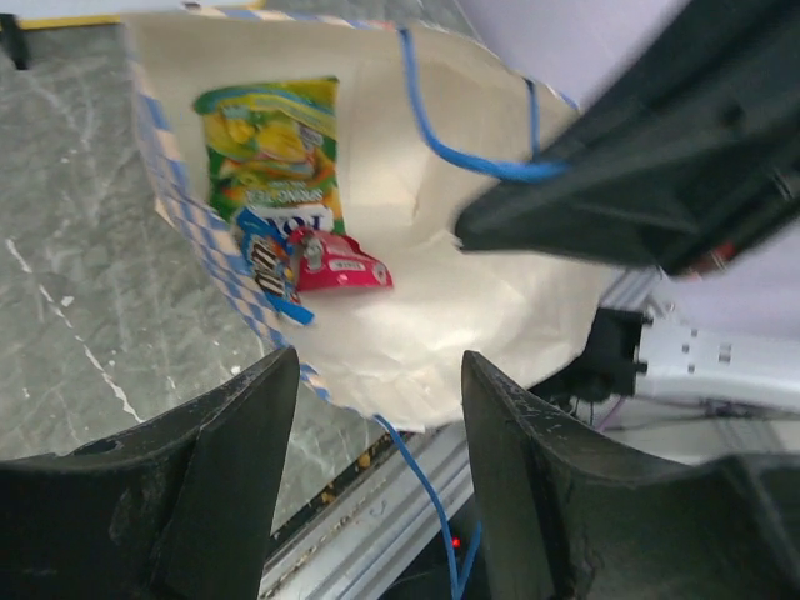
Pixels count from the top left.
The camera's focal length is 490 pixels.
If we only count the gripper's forward direction, how far is the red packet @ (x=331, y=259) from the fingertips?
A: 0.422 metres
B: 0.217 metres
B
Which way should the end effector shift to line up with the red packet @ (x=331, y=259), left or right?
A: right
B: left
B
